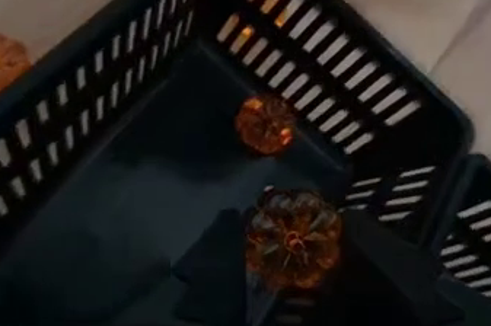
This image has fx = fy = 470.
Edge to edge, the small translucent orange pumpkin trinket near column 262, row 118 spans 2.2 centimeters.
The photo places the small translucent orange pumpkin trinket near column 262, row 118 at a depth of 18.5 centimeters.
